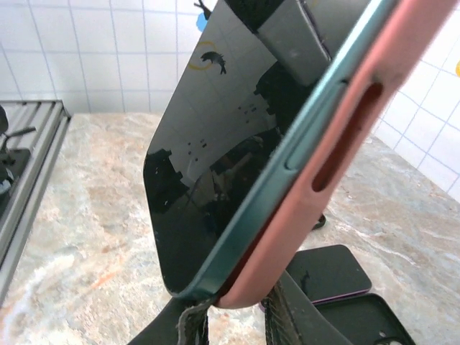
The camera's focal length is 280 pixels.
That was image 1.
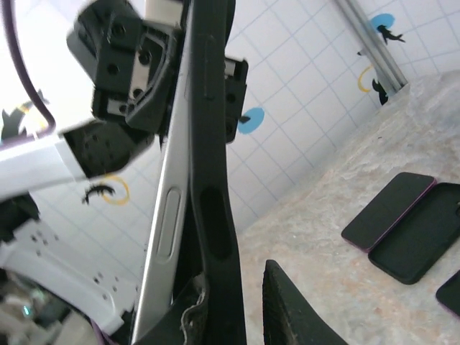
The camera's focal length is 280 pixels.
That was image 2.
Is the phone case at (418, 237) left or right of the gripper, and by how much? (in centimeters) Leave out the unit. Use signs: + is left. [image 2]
-22.6
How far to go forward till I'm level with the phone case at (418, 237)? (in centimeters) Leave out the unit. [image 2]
20.9
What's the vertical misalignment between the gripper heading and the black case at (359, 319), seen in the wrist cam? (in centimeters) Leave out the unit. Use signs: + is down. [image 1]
21.3
